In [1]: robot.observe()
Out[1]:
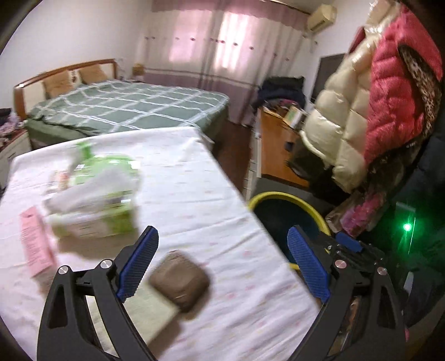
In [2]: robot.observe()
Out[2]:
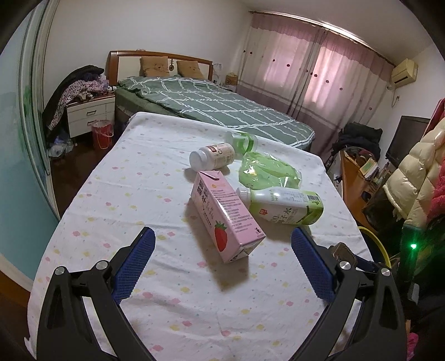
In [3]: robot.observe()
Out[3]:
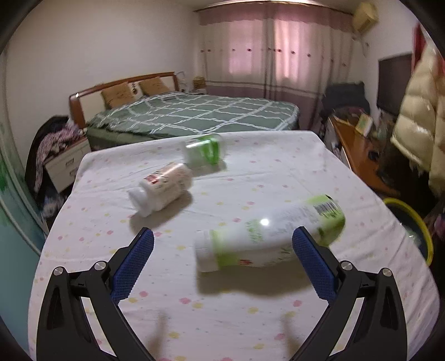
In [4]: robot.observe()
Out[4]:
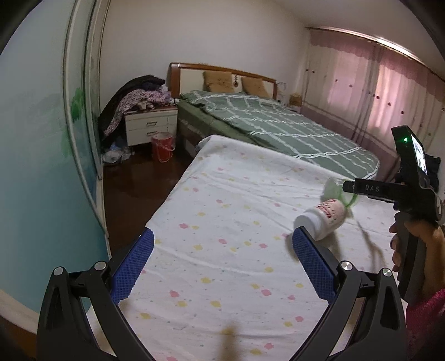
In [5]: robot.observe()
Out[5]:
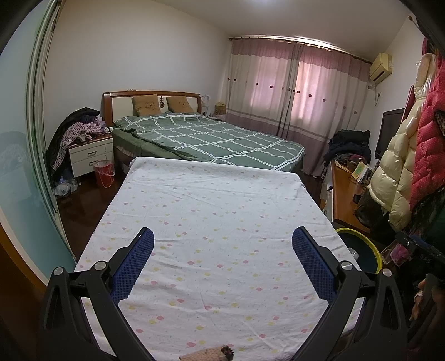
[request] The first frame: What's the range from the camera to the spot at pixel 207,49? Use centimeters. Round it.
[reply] 233 centimeters
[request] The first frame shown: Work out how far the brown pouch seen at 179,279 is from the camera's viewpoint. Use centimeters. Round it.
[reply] 17 centimeters
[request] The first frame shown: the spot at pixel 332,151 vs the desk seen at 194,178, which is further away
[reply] the spot at pixel 332,151
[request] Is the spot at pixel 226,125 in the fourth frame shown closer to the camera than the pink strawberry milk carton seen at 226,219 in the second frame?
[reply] no
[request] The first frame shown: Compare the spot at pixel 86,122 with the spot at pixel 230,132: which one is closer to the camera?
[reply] the spot at pixel 86,122
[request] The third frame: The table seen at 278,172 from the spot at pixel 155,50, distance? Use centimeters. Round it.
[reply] 309 centimeters
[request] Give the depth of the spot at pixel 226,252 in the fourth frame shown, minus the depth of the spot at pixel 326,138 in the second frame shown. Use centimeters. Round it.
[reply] -234 centimeters
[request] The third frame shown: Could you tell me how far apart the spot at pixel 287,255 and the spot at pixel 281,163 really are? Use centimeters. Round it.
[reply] 23 centimeters
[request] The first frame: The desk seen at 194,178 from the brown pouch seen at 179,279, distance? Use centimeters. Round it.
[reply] 23 centimeters
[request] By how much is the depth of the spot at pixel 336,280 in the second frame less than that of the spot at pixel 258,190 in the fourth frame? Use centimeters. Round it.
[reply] 23 centimeters
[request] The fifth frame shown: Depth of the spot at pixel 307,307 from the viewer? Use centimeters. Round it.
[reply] 21 centimeters
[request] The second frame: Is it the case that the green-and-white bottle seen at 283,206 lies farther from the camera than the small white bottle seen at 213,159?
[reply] no
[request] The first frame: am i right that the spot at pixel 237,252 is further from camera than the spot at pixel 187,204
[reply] no
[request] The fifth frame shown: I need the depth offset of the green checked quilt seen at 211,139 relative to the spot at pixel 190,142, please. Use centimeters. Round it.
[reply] 25 centimeters
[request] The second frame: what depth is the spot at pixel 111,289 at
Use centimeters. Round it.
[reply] 5 centimeters
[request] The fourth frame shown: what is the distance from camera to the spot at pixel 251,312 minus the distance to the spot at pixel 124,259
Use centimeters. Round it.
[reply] 6 centimeters
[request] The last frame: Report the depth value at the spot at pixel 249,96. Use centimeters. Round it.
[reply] 322 centimeters
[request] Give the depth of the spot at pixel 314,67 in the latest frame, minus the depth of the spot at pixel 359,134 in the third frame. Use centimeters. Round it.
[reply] 109 centimeters
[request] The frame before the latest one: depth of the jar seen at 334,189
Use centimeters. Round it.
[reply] 27 centimeters
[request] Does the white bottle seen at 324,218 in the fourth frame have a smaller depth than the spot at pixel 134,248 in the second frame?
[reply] no
